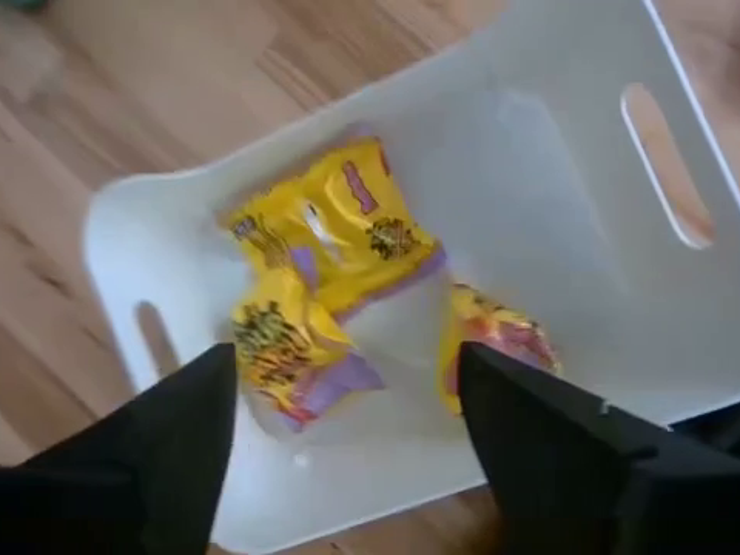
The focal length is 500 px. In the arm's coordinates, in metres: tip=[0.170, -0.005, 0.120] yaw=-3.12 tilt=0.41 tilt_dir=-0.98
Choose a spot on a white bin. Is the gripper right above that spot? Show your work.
White bin: at (544, 139)
Going straight down, the gripper lands at: (392, 313)
Offset right in the picture ≈ 0.067 m
Offset up in the picture ≈ 0.079 m
Picture right, in the arm's axes = (cos(yaw), sin(yaw)) = (cos(-3.12), sin(-3.12)) = (-1.000, -0.022)
Picture up, in the arm's axes = (-sin(yaw), cos(yaw)) = (0.022, -1.000)
Move = offset right × picture right + offset up × picture up = 0.067 × (-1.000, -0.022) + 0.079 × (0.022, -1.000) = (-0.065, -0.080) m
Target = tip + move = (0.170, -0.005) + (-0.065, -0.080) = (0.105, -0.085) m
Length of the move = √((-0.065)² + (-0.080)²) = 0.103 m
Lined up (within 0.02 m)? 0.103 ≥ 0.02, so no
